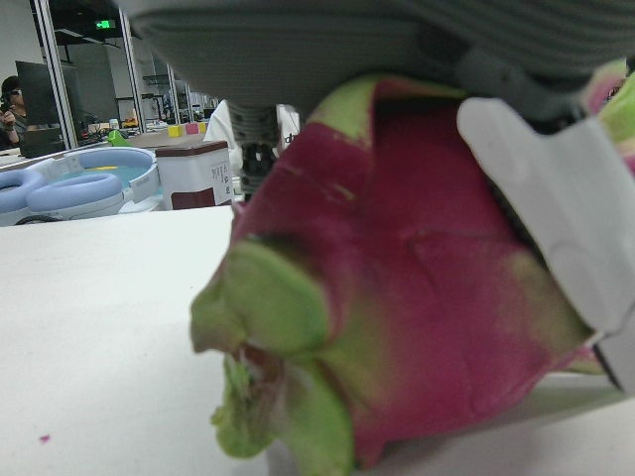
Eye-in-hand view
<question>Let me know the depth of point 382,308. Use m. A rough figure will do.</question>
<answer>0.11</answer>
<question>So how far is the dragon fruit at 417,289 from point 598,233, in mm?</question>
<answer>40</answer>
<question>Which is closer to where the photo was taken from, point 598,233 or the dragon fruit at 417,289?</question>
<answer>point 598,233</answer>
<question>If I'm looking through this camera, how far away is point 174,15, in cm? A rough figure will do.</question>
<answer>8</answer>
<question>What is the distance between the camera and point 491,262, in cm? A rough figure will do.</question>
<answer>11</answer>
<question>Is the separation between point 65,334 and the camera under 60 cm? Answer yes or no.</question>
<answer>Yes</answer>
